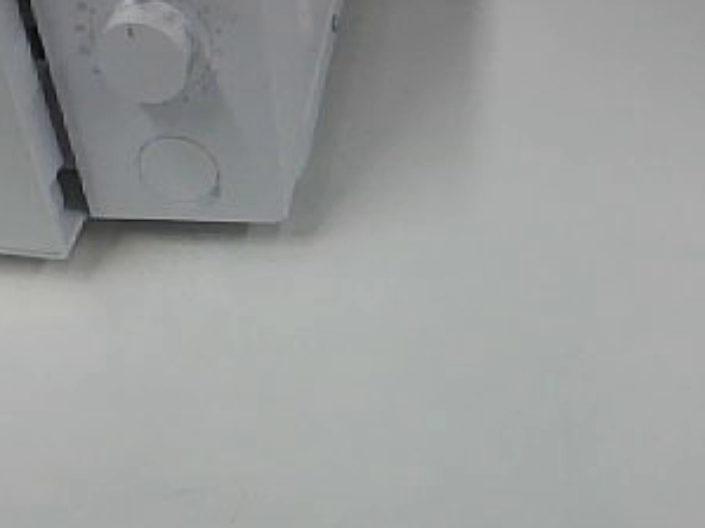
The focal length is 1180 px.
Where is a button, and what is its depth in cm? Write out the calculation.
Location: (180, 173)
Endpoints: (137, 170), (218, 170)
Size in pixels = 218 - 137 = 81 px
Actual size ≈ 3.4 cm
Distance from the camera = focal length · actual size / size in pixels = 1180 · 3.4 / 81 = 49.5 cm
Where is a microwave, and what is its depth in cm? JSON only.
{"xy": [194, 29], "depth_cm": 44.7}
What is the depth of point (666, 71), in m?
0.609
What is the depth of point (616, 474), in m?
0.438
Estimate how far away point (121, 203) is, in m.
0.515
